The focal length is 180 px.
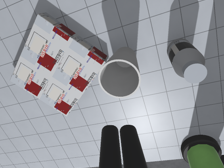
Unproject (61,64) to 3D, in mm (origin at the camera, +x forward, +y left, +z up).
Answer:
(366, 105, 42)

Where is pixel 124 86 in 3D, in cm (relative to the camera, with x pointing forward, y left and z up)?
(31.5, -2.2, -0.5)

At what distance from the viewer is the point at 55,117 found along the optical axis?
1.573 feet

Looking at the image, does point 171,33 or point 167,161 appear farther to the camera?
point 167,161

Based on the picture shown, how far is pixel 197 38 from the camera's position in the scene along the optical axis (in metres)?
0.339

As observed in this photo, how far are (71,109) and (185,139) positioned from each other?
0.294 m

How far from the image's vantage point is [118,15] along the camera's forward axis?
13.42 inches

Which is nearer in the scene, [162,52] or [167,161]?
[162,52]

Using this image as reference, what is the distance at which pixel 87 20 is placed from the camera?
1.162 feet

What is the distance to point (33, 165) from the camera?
587 mm

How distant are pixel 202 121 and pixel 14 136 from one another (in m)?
0.529

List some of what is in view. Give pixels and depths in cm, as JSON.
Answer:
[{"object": "box", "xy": [56, 64], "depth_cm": 36.8}, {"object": "cup", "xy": [120, 74], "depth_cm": 35.5}, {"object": "bottle", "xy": [187, 60], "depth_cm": 25.8}]

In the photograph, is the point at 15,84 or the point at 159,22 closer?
the point at 159,22

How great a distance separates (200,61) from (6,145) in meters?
0.605

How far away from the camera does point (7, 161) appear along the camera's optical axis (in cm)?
60.0

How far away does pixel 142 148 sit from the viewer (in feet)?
1.578

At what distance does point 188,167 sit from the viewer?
5.583 feet

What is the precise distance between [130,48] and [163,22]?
7.7 centimetres
